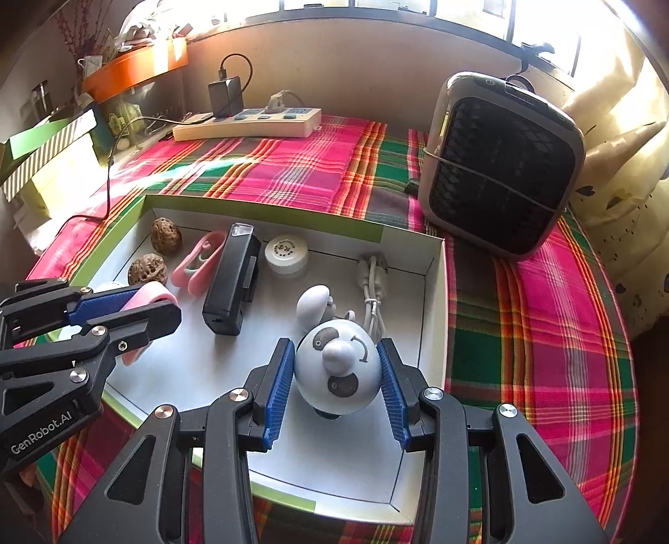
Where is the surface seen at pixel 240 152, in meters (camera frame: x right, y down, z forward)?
(-0.119, -0.166, 0.287)

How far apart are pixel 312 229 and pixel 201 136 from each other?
33.0cm

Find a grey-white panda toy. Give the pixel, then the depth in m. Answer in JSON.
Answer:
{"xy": [339, 373], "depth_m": 0.101}

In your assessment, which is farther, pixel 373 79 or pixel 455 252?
pixel 373 79

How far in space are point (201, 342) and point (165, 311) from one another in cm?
3.6

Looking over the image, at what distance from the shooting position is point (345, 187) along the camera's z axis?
23.3cm

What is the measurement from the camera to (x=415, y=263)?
161 millimetres

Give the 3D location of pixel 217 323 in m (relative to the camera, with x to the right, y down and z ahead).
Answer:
(-0.060, 0.022, 0.124)

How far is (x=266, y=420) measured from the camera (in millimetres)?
70

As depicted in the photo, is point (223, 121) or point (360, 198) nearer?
point (360, 198)

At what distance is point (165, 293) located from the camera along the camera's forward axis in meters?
0.115

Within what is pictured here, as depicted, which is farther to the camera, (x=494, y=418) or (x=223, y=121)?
(x=223, y=121)

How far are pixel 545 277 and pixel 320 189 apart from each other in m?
0.229

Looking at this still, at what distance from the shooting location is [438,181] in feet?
0.545

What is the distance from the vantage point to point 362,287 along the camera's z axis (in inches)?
6.01

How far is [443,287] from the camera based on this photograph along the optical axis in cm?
12.3

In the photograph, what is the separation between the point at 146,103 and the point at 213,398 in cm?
58.4

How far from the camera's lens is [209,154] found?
0.959 ft

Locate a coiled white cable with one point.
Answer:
(372, 285)
